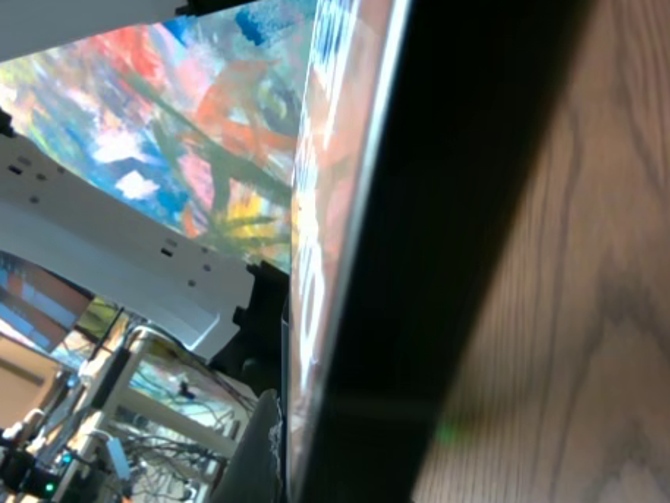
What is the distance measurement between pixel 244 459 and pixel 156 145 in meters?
1.171

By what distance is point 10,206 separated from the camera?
0.267 m

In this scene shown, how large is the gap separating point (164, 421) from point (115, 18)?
5.058ft

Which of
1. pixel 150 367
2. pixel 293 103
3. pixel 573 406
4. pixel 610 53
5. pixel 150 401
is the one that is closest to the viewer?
pixel 573 406

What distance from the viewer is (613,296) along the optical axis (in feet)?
1.050

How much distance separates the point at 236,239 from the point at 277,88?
562 millimetres

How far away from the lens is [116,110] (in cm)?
106.0

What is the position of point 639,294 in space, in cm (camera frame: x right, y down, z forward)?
(18.4, 2.6, 30.7)

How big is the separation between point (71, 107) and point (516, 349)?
3.744 feet

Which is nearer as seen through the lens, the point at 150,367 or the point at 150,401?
the point at 150,401

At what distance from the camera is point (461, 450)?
0.344 m

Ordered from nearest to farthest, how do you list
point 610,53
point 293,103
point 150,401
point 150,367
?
1. point 610,53
2. point 293,103
3. point 150,401
4. point 150,367

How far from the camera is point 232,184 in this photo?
45.96 inches

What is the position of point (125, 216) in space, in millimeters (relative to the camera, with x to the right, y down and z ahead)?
(-145, -24, 316)

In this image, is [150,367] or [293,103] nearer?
[293,103]

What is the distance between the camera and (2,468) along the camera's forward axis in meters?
1.107

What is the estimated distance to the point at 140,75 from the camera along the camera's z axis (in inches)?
37.73

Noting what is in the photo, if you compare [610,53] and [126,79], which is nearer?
[610,53]

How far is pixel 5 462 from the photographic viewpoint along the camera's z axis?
44.02 inches

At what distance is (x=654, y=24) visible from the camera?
1.415ft

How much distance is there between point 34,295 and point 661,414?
6.746 ft

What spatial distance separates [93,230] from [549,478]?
314 millimetres

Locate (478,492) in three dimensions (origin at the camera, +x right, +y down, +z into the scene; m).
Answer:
(0.092, 0.155, 0.315)
